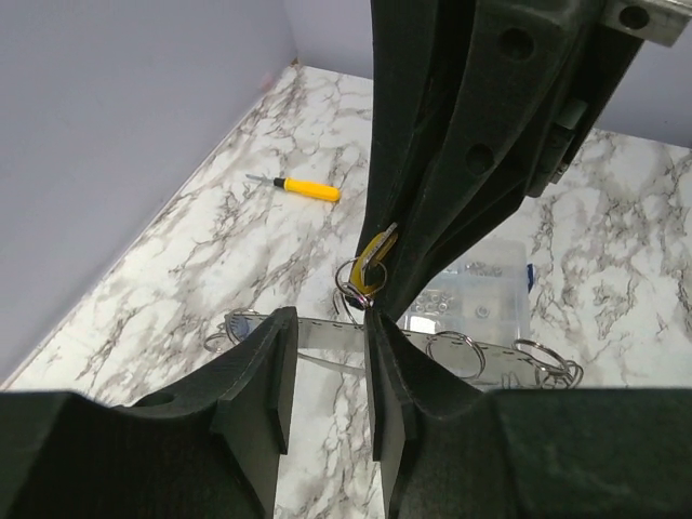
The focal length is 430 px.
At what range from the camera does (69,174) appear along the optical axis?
49.1 cm

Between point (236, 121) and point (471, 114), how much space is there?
67.5 cm

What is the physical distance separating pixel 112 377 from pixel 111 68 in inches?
14.31

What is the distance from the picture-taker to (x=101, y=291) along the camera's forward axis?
558 mm

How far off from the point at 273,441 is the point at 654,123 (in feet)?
2.370

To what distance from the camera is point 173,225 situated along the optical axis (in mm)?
607

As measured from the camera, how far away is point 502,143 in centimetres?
11.2

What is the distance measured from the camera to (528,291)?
451 millimetres

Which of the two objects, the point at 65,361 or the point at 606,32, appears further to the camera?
the point at 65,361

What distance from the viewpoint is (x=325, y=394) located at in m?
0.452

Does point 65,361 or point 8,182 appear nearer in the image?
point 8,182

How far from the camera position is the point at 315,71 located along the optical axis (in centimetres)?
76.8

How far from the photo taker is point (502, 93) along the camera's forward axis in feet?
0.336

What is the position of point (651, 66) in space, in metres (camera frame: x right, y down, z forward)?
(0.397, -0.261, 0.551)

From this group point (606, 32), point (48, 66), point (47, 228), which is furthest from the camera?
point (47, 228)

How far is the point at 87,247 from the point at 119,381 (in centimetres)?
18.3

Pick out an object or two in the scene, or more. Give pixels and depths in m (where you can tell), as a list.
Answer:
- yellow-tan key (375, 251): 0.143 m
- small wire split ring (357, 283)

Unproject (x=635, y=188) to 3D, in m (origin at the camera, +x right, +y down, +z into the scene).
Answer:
(0.376, -0.100, 0.552)
